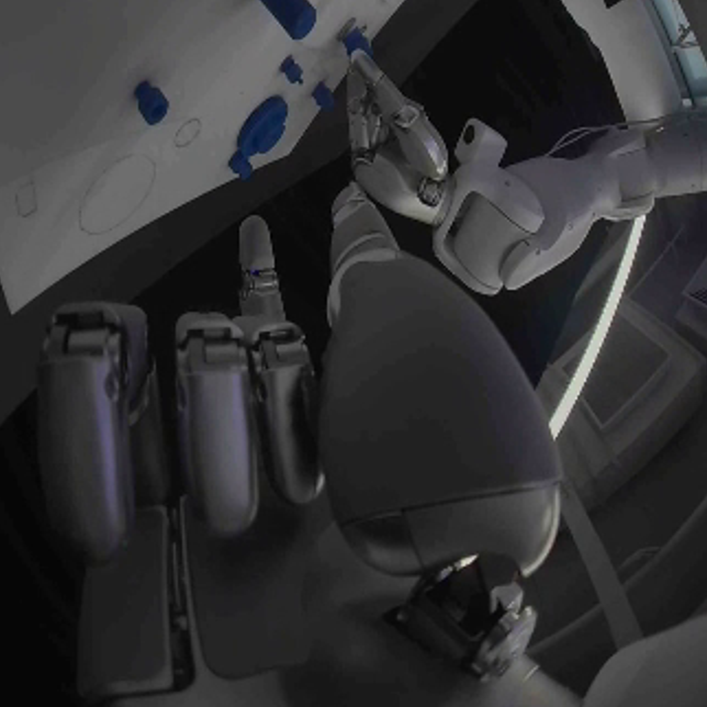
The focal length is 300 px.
Q1. I need to know if the point at <411, 20> is closer than 13 centimeters to the camera. (Y/N)
A1. N

Q2. The point at <106, 284> — depth (centimeters)?
A2. The depth of the point at <106, 284> is 22.3 centimeters.

Q3. What's the distance from my viewpoint to the point at <216, 12> (centimeters)?
A3. The estimated depth of the point at <216, 12> from the camera is 8.7 centimeters.

Q4. Are the camera and the point at <176, 38> separated by more than 4 centimeters? (Y/N)
A4. Y

Q5. Answer this for the image: the point at <268, 121> closer to the camera than the point at <337, 62>? (Y/N)
A5. Y

